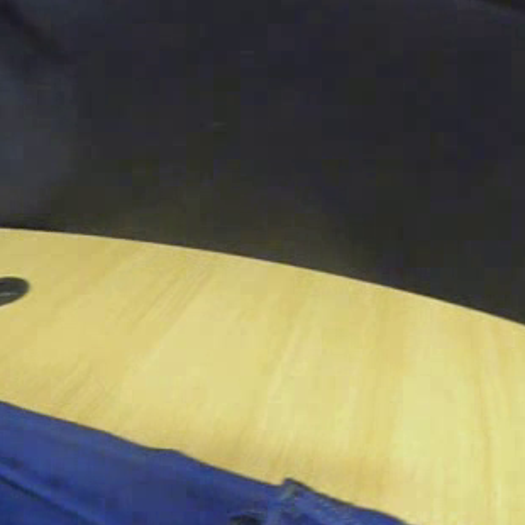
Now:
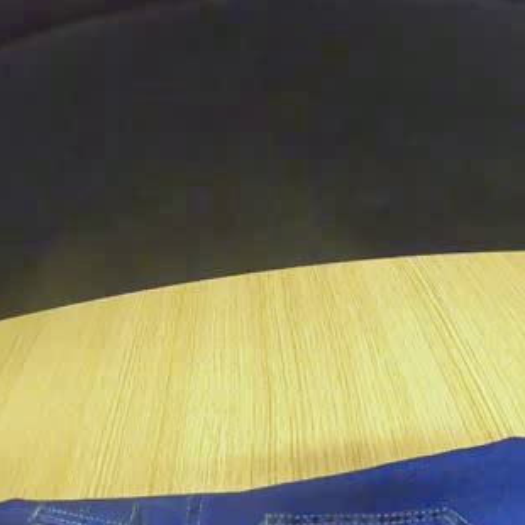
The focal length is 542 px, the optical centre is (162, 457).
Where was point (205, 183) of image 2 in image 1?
[487, 200]
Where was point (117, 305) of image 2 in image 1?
[316, 281]
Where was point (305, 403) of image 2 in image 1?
[524, 463]
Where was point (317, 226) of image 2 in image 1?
out of view
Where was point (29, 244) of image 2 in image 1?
[264, 179]
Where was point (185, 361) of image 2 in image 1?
[397, 369]
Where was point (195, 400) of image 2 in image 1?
[410, 415]
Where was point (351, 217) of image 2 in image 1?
out of view
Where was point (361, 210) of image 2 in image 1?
out of view
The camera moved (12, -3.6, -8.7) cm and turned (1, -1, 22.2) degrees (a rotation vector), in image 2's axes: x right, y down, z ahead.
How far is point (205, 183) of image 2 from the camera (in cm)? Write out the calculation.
Match in image 1: (487, 200)
Lens distortion: too large to triangulate
Depth by eye ≈ 41.4 cm
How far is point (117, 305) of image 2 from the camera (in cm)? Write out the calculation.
Match in image 1: (316, 281)
Lens distortion: too large to triangulate
Depth by eye ≈ 55.4 cm
